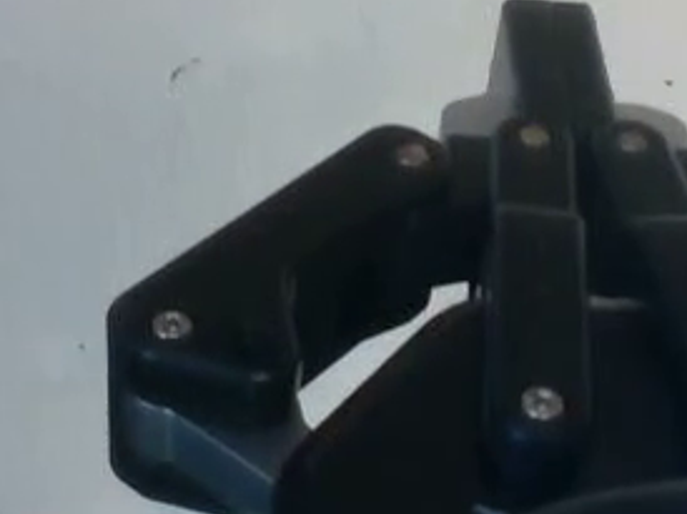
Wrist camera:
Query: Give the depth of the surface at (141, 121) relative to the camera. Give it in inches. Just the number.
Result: 25.3
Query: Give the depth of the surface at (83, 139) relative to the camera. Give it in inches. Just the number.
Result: 25.6
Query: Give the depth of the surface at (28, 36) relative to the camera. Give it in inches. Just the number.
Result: 24.3
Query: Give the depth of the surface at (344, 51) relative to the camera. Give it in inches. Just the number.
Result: 24.2
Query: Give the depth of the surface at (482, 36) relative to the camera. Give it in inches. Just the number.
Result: 23.8
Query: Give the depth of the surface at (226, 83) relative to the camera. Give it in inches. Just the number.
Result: 24.7
